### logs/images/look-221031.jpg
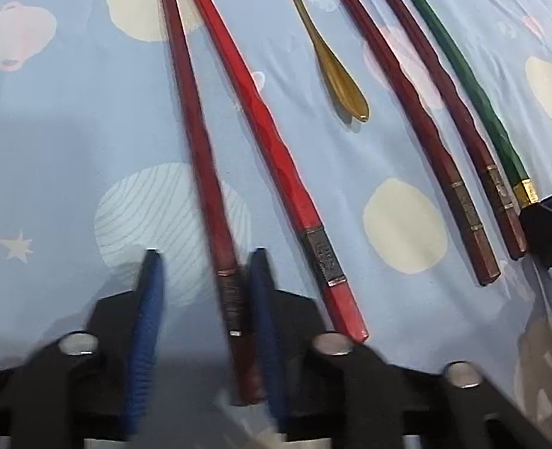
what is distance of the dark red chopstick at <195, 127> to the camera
The dark red chopstick at <195, 127> sits about 145mm away.

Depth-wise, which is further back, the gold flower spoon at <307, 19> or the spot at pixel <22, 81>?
Looks like the gold flower spoon at <307, 19>.

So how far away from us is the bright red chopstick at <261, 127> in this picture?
The camera is 151mm from the bright red chopstick at <261, 127>.

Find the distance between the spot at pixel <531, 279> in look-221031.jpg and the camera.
The depth is 159mm.

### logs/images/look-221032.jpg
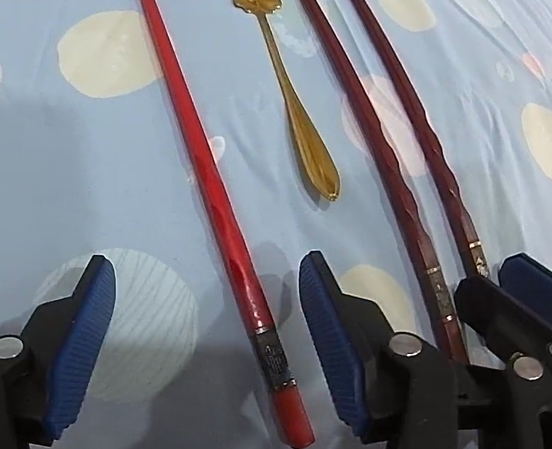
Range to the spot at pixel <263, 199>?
146mm or so.

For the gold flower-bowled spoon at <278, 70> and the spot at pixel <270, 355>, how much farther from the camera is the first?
The gold flower-bowled spoon at <278, 70> sits 43mm further back.

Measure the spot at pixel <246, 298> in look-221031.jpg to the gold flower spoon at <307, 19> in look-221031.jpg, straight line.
It comes to 127mm.

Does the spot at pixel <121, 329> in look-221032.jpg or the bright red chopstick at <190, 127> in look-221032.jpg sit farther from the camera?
That's the bright red chopstick at <190, 127> in look-221032.jpg.

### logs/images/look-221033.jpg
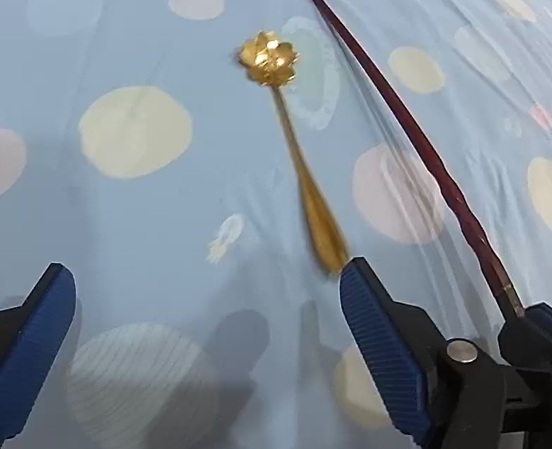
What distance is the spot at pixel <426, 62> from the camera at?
231mm or so.

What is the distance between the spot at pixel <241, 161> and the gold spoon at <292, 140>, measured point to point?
Estimated: 26mm.

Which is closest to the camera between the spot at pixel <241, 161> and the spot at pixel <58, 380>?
The spot at pixel <58, 380>, it seems.

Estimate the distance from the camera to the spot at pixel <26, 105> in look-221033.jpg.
159mm.

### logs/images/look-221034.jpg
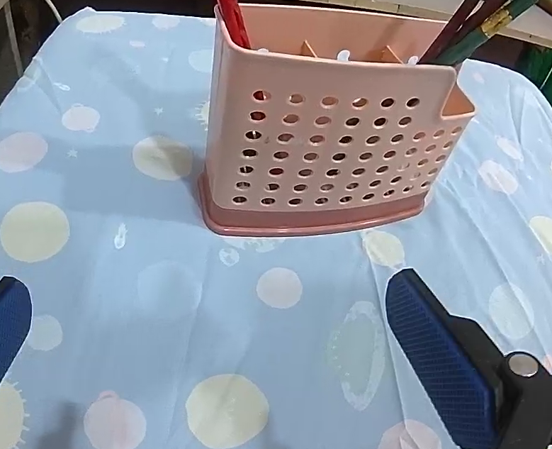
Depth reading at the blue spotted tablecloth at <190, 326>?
I'd estimate 263mm.

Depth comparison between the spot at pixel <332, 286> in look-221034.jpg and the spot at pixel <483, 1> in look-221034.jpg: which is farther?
Looks like the spot at pixel <332, 286> in look-221034.jpg.

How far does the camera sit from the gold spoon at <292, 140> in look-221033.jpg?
Close to 185mm.

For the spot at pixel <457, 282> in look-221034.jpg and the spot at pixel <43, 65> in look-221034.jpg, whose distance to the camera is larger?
The spot at pixel <43, 65> in look-221034.jpg sits farther back.

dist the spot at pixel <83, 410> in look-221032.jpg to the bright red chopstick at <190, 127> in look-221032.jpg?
Just about 98mm.

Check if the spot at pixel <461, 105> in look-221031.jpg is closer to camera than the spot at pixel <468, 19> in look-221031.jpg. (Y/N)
Y

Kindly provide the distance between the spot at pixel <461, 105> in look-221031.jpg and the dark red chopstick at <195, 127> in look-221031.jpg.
They're about 121mm apart.

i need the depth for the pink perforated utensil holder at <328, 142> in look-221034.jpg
Roughly 258mm.

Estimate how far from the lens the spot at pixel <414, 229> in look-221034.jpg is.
Maybe 344mm.

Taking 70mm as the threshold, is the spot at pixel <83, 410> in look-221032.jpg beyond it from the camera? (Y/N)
Y

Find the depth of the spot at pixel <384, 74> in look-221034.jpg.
Roughly 222mm from the viewpoint.

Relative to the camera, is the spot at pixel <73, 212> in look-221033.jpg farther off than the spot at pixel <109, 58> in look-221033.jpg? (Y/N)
N

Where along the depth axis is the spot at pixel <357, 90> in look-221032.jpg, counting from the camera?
The depth is 172mm.

